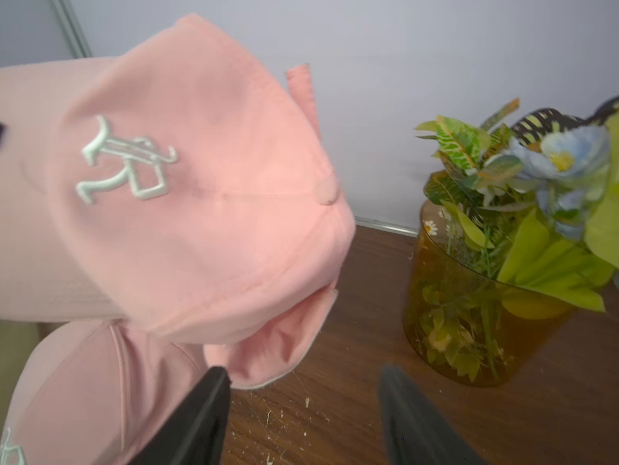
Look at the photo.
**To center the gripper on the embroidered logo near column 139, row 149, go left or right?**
Left, that's it.

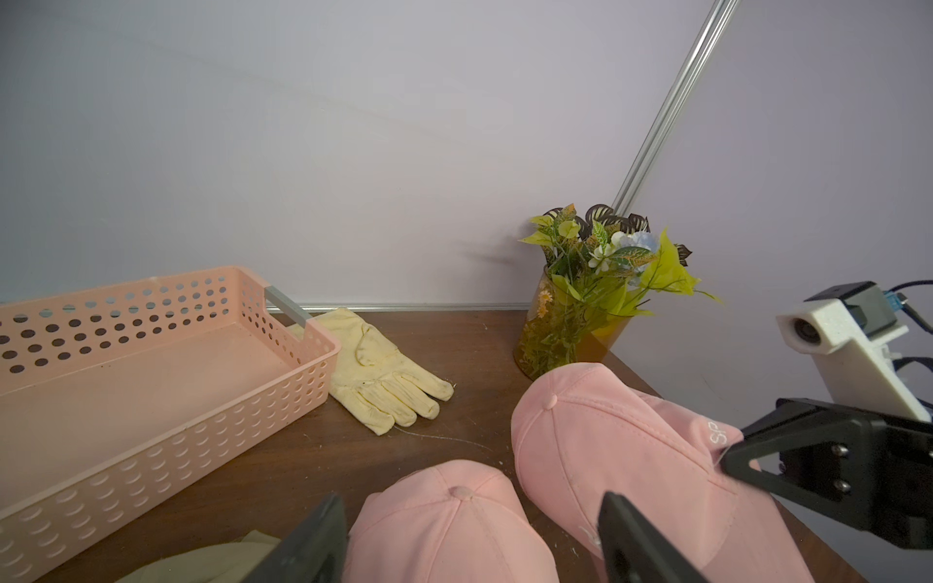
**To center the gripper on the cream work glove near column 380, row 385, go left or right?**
Left, that's it.

